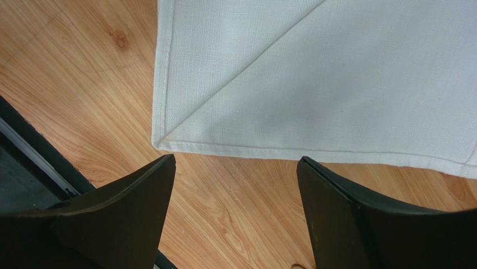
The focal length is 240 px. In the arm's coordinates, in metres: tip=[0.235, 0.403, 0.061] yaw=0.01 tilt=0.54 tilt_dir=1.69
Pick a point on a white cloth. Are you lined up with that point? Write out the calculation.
White cloth: pixel (333, 80)
Where the gripper would land: (238, 135)
Gap right in the picture ≈ 0.068 m
Gap up in the picture ≈ 0.043 m
Picture right, in the arm's axes = (cos(yaw), sin(yaw)) = (cos(0.01), sin(0.01)) = (1.000, 0.010)
Picture up, in the arm's axes = (-sin(yaw), cos(yaw)) = (-0.010, 1.000)
Move = gap right × picture right + gap up × picture up = 0.068 × (1.000, 0.010) + 0.043 × (-0.010, 1.000) = (0.068, 0.044) m
Goal = tip + move = (0.235, 0.403) + (0.068, 0.044) = (0.303, 0.447) m
Length of the move = √(0.068² + 0.044²) = 0.081 m
Lined up (within 0.02 m)? 0.081 ≥ 0.02, so no
